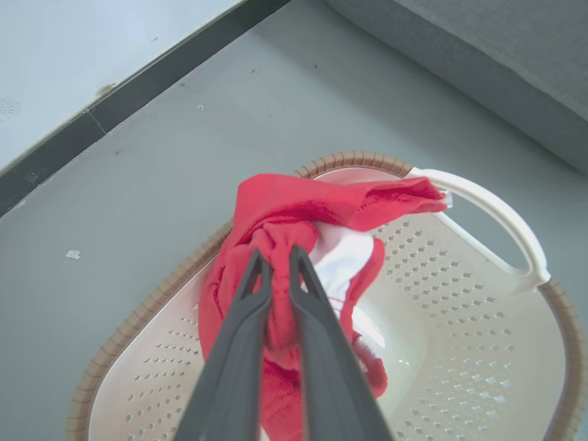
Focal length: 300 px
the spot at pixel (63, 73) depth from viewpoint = 31.3 centimeters
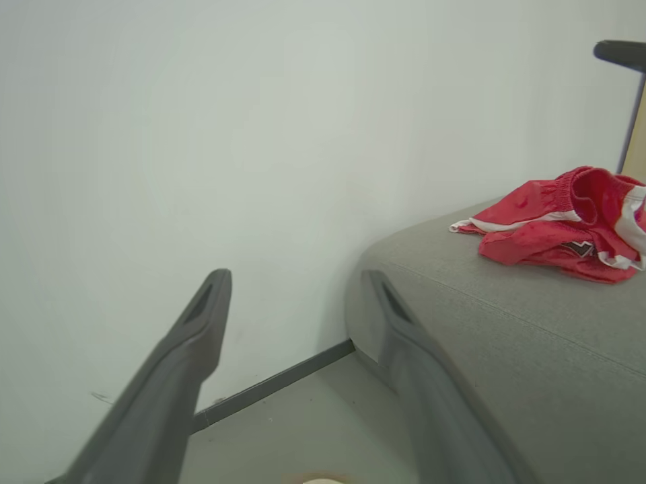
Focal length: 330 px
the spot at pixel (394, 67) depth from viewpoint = 64.2 centimeters
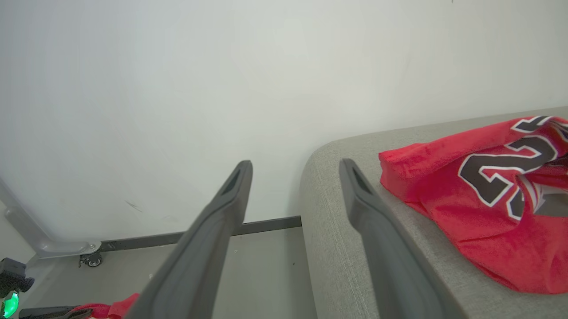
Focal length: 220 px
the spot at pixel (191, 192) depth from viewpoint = 60.1 centimeters
